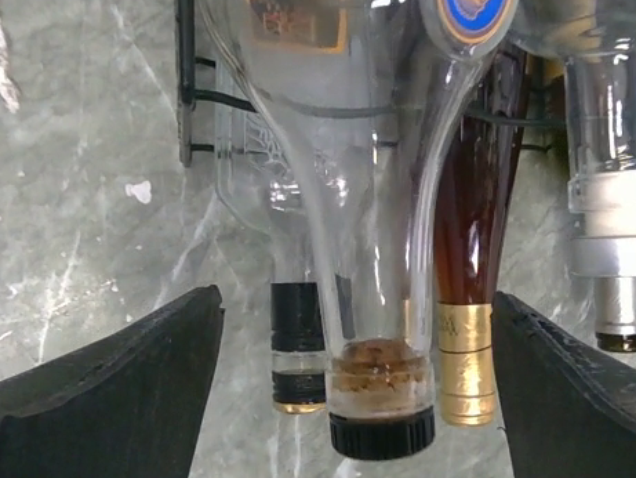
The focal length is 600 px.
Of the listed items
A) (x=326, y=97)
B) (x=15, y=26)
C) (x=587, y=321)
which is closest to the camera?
(x=326, y=97)

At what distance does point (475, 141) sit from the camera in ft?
0.92

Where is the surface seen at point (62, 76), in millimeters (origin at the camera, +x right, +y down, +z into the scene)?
(-120, -77, 294)

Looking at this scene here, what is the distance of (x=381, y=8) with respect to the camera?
0.14 m

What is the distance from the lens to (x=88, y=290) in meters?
0.30

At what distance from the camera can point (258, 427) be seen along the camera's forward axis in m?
0.32

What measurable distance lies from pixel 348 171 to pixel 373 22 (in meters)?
0.04

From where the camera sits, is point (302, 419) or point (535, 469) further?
point (302, 419)

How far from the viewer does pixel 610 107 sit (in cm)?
18.5

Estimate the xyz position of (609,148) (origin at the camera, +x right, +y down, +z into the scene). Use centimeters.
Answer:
(9.6, -3.0, 18.7)

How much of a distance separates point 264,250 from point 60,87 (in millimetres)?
124

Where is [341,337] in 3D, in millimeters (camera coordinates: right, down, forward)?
(7, 26, 158)

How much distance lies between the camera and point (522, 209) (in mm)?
357

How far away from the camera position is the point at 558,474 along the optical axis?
0.09 metres

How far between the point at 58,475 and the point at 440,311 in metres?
0.24

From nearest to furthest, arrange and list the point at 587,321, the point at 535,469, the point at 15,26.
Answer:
the point at 535,469
the point at 15,26
the point at 587,321

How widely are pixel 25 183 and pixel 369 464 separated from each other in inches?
8.90

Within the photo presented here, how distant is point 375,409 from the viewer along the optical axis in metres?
0.15

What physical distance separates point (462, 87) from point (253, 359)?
207 millimetres

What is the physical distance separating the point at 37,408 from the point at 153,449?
3.6 centimetres

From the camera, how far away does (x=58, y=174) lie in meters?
0.29

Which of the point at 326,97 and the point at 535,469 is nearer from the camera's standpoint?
the point at 535,469

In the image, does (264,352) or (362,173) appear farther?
(264,352)
